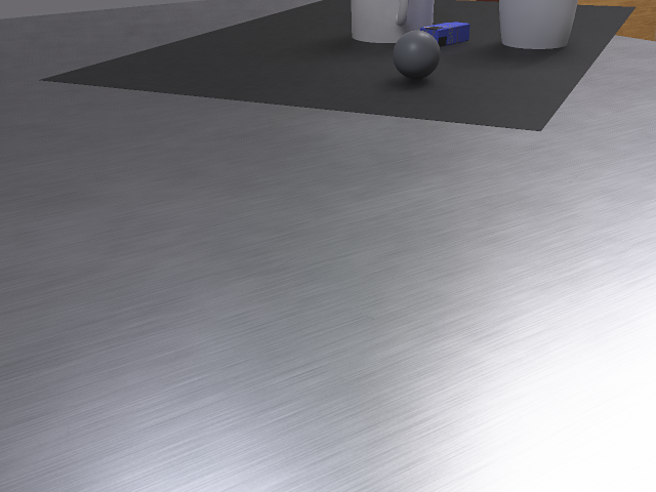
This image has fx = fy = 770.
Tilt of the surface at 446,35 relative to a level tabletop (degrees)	90 deg
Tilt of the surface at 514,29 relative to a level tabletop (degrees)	82 deg
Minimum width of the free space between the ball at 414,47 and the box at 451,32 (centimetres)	12.7 cm
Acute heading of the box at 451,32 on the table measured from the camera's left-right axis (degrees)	44 deg
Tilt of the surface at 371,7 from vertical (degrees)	1 deg
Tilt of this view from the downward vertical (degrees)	65 deg
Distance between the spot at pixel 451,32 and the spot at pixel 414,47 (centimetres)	18.4 cm
